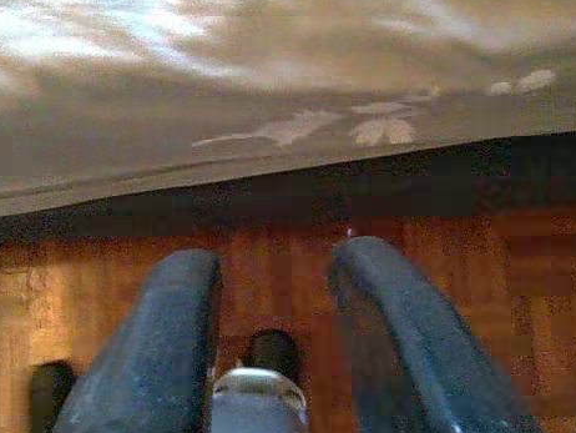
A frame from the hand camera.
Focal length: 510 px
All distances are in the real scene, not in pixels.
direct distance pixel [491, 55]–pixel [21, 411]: 70 cm
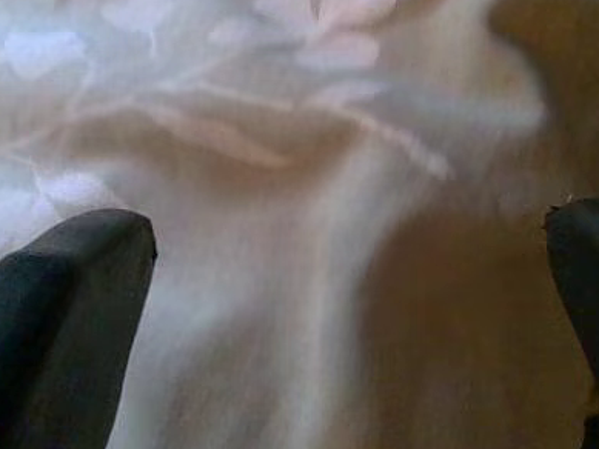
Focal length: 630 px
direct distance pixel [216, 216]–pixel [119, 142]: 3 cm
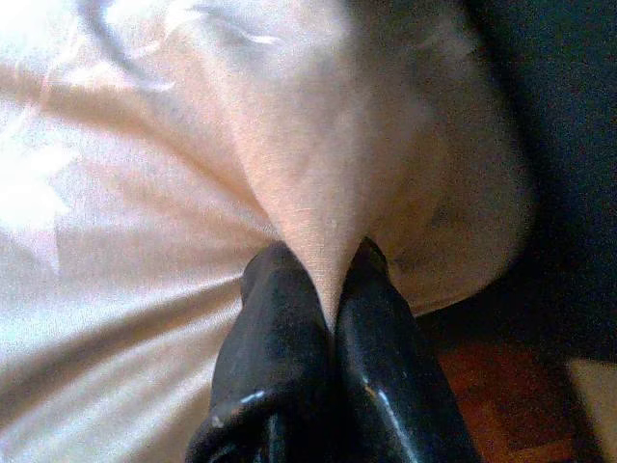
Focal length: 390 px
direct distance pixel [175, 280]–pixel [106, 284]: 2 cm
